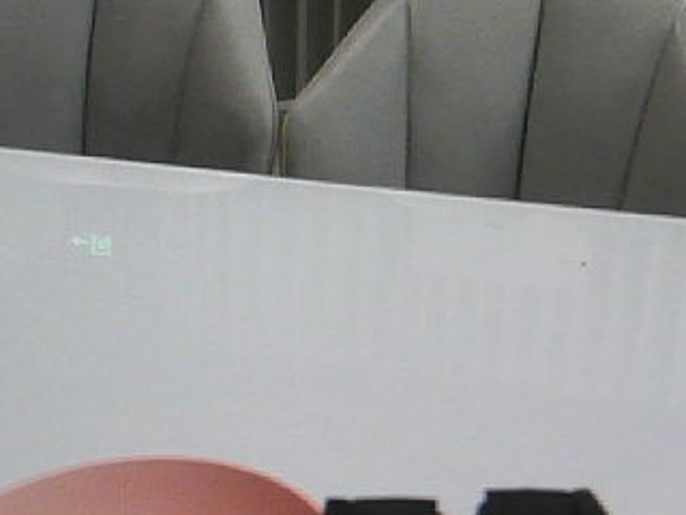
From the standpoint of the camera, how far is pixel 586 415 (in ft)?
1.814

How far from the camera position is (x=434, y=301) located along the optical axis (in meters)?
0.690

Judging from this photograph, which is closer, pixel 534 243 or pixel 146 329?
pixel 146 329

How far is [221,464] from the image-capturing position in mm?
389

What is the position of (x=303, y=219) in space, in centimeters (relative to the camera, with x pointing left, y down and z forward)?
(3.1, -2.9, 82.9)

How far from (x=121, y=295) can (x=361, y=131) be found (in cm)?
51.4

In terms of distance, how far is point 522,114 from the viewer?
1179 mm

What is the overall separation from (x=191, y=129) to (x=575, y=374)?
2.269ft

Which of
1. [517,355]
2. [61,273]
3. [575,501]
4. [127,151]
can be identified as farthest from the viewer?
[127,151]

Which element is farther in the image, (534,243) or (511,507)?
(534,243)

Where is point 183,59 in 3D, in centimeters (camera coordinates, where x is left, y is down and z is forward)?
(17.5, -21.9, 120.0)

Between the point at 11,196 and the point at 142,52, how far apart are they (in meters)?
0.417

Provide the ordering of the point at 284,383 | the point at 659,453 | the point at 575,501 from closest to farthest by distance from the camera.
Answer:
the point at 575,501 → the point at 659,453 → the point at 284,383

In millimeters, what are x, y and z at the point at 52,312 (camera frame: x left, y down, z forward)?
(173, 33, 652)

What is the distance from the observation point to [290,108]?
3.680 feet

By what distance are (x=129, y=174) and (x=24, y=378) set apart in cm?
36.8

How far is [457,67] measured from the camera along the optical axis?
1172 mm

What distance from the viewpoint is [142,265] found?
727 millimetres

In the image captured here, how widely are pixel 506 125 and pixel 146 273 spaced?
0.582 meters

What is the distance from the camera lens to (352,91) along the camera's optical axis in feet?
3.734

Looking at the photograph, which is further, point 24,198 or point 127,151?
point 127,151

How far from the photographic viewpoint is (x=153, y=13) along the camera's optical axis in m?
1.219

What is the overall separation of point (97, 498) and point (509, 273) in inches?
16.45
